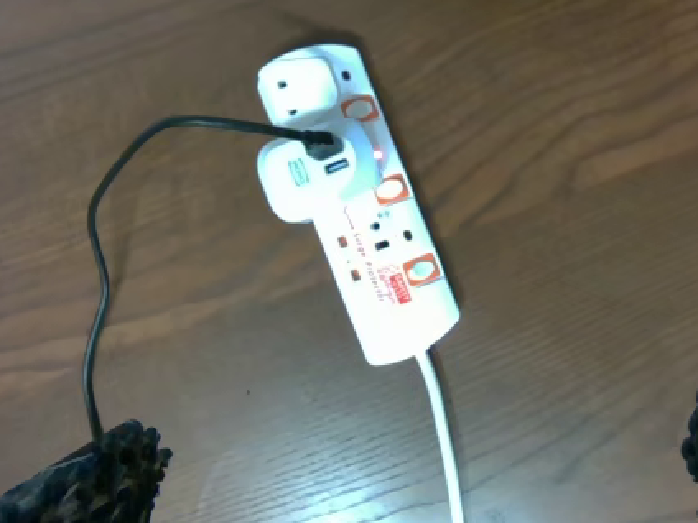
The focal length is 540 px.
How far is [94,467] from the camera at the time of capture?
83mm

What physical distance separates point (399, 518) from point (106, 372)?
0.225m

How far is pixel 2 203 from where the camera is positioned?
0.399m

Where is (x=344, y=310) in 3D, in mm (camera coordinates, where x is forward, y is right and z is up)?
(362, -2, -32)

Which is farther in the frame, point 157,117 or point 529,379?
point 157,117

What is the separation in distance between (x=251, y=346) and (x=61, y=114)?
21.1 centimetres

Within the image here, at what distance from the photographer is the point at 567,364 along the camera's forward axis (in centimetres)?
34.1

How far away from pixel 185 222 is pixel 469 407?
0.230 m

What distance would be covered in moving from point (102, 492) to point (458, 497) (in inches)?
12.22

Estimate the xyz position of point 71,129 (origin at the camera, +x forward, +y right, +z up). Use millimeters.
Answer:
(391, -192, 93)

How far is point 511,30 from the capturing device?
0.347 m

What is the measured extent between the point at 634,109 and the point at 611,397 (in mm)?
192

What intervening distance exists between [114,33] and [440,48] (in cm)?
22.7

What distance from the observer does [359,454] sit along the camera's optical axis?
362 millimetres

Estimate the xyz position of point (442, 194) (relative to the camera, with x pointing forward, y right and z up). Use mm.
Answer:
(353, 63, 45)

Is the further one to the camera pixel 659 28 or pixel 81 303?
pixel 81 303

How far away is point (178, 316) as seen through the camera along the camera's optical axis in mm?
380

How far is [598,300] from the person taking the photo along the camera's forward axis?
338 millimetres

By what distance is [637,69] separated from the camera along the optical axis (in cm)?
33.6

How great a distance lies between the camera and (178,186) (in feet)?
1.245
